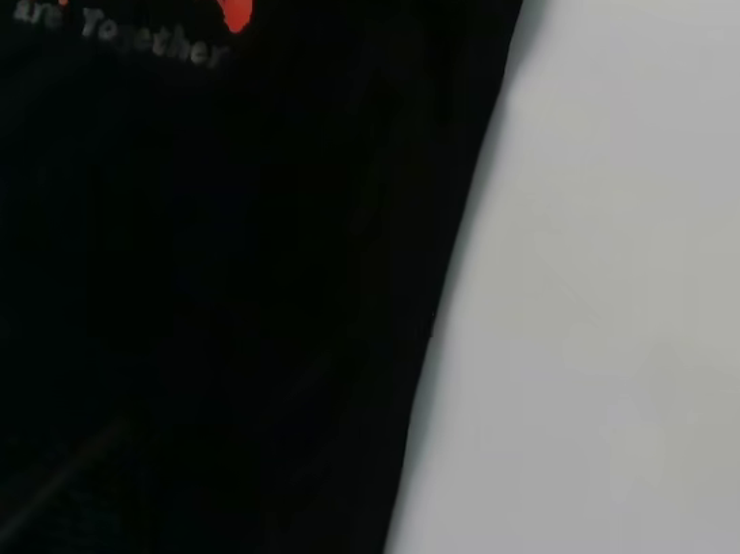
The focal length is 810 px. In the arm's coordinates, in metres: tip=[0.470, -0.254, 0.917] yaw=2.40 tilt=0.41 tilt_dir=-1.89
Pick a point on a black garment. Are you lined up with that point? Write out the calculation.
Black garment: at (248, 90)
Where the gripper would land: (531, 305)
Error right in the picture ≈ -0.114 m
Error up in the picture ≈ 0.086 m
Picture right, in the arm's axes = (cos(yaw), sin(yaw)) = (cos(2.40), sin(2.40)) = (-0.737, 0.675)
Picture up, in the arm's axes = (-sin(yaw), cos(yaw)) = (-0.675, -0.737)
Move = error right × picture right + error up × picture up = -0.114 × (-0.737, 0.675) + 0.086 × (-0.675, -0.737) = (0.026, -0.140) m
Target = tip + move = (0.470, -0.254) + (0.026, -0.140) = (0.496, -0.394) m
Length of the move = √(0.026² + (-0.140)²) = 0.142 m
Lined up (within 0.02 m)? 0.142 ≥ 0.02, so no
